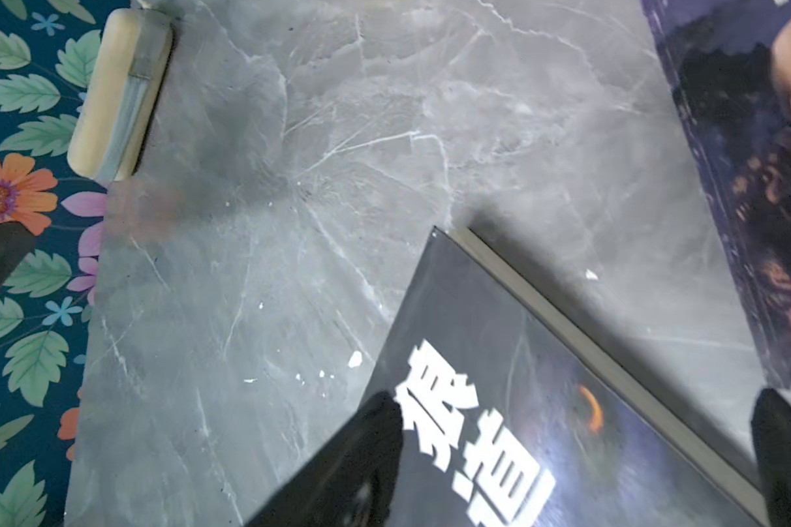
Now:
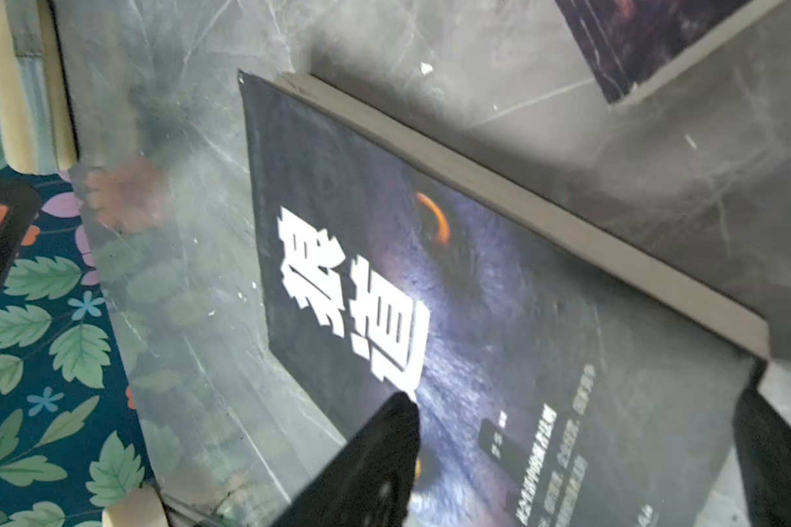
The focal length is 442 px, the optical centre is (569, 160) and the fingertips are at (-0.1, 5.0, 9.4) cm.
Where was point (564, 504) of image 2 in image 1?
out of view
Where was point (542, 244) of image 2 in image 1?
[690, 467]
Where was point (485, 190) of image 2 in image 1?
[644, 406]
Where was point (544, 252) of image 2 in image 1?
[691, 474]
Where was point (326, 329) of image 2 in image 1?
[426, 458]
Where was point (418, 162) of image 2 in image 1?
[587, 362]
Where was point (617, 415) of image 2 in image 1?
out of view
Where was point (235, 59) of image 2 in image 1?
[387, 181]
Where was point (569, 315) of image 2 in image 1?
out of view
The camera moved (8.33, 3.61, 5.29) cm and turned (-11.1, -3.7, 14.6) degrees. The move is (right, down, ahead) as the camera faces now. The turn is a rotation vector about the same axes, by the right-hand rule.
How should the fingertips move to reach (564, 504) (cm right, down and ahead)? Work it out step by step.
Match in image 1: out of view, so can't triangulate
Depth by eye ≈ 13.5 cm
Right of the camera ≈ -0.2 cm
Down from the camera ≈ 9.9 cm
From the fingertips = (right, down, depth) − fingertips = (-0.2, 9.9, 13.5) − (-0.1, 5.0, 9.4) = (-0.1, 4.9, 4.1) cm
If I closed now, would that point be between the fingertips? no
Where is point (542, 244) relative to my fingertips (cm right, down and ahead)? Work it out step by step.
Match in image 1: (690, 467)
Lens distortion: small
Corrected for the turn = (690, 467) rotated by (11.1, 3.7, -14.6) degrees = (766, 321)
Parallax in x = 766 − 542 = 224 px
Pixels from centre = 766 − 569 = 197 px
Depth = (focal length × move right − pixels from centre × move ahead) / parallax = (442 × 8.33 − 197 × 5.29) / 224 = (3681.86 − 1042.13) / 224 = 2639.73 / 224 = 11.8 cm
Right of the camera = (x − centre x) × depth / focal length = (542 − 569) × 11.8 / 442 = -0.7 cm
Down from the camera = (y − centre y) × depth / focal length = (244 − 160) × 11.8 / 442 = 2.2 cm
From the fingertips = (right, down, depth) − fingertips = (-0.7, 2.2, 11.8) − (-0.1, 5.0, 9.4) = (-0.6, -2.8, 2.4) cm
If I closed now, would that point be between the fingertips? no
